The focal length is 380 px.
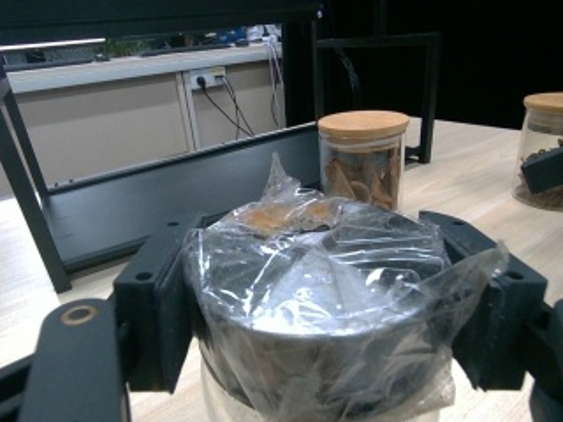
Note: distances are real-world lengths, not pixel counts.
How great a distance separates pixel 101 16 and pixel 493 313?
44.7cm

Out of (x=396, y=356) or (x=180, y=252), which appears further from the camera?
(x=180, y=252)

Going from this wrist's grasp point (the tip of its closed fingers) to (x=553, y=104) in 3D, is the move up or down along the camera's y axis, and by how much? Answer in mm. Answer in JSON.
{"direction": "up", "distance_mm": 89}

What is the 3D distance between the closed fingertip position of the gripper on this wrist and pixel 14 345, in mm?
207

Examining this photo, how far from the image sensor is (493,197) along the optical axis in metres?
0.348

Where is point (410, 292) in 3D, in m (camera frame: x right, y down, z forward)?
(0.019, 0.012, 0.057)

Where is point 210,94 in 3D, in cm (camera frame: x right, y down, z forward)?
(-33.5, -55.0, 179.4)

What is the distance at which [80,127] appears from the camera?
1.526 metres

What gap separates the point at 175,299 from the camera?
0.246ft

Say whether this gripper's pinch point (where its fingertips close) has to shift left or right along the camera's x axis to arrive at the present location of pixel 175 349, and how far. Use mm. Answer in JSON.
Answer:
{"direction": "left", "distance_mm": 31}

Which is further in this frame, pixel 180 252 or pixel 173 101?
pixel 173 101

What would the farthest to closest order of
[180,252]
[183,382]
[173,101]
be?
[173,101] → [183,382] → [180,252]

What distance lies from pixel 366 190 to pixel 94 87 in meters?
1.551

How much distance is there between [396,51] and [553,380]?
1436 mm

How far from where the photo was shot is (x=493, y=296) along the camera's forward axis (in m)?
0.067

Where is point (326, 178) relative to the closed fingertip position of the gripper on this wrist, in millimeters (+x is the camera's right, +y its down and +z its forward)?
(25, -33, 181)

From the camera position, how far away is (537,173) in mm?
262

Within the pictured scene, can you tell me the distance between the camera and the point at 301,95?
1.563 metres

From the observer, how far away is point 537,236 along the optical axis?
0.924 feet

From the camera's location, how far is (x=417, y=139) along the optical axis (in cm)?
54.0

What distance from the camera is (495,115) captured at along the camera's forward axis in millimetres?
1045

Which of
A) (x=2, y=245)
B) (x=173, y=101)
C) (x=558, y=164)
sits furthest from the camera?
(x=173, y=101)

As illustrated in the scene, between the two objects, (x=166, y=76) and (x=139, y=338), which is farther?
(x=166, y=76)

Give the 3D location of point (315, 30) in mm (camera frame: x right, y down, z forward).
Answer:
(48, -254, 535)

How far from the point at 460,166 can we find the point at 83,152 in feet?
5.038

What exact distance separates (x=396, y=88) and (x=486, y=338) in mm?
1438

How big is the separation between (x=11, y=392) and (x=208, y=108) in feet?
6.082
